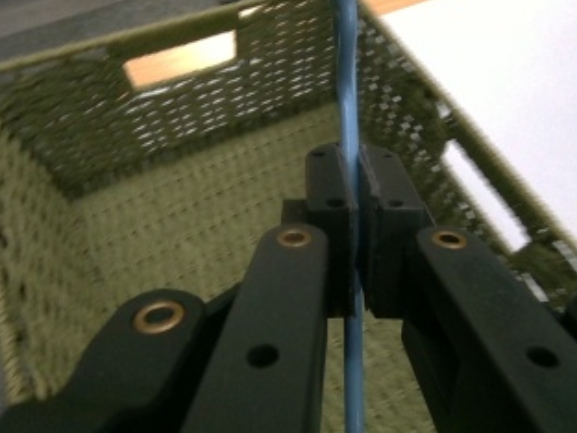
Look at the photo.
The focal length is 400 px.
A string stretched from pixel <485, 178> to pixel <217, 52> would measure 11.4 in.
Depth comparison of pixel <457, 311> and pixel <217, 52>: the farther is pixel <217, 52>.
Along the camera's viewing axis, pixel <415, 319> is 3.2 in out.
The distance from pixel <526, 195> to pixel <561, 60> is 12.3 in.
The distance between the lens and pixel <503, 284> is 2.5 in.
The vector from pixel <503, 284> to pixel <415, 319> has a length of 0.9 in.
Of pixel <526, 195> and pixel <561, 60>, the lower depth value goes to pixel <526, 195>.
